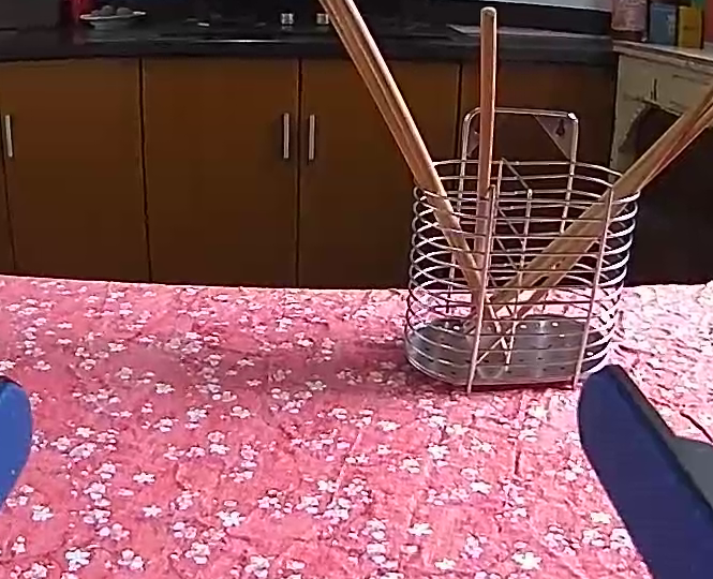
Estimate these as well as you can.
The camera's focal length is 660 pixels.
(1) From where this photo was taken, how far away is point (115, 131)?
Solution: 145.2 cm
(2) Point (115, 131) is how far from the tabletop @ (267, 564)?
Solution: 137.7 cm
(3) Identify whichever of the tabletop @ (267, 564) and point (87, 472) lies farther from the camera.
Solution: point (87, 472)
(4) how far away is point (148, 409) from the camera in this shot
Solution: 37.9 cm
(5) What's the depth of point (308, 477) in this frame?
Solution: 33.8 cm
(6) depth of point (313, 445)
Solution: 36.2 cm
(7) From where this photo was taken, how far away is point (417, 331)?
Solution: 46.4 cm
